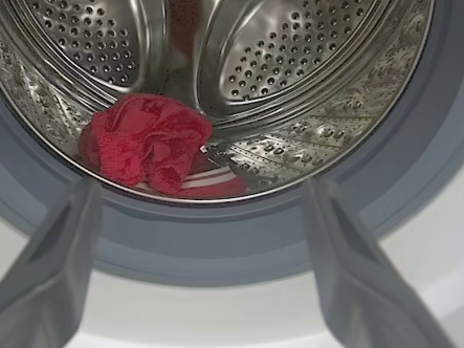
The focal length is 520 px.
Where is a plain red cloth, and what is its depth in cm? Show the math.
Position in the image: (141, 138)
Edge pixels: (91, 120), (195, 159)
Apparent span = √((195 − 91)² + (159 − 120)²) = 111 px
Real span ≈ 11.3 cm
Distance = focal length × real span / apparent span = 520 × 11.3 / 111 = 52.9 cm
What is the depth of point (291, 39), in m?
0.687
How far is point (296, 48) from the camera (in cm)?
69.4
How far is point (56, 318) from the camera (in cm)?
8.5
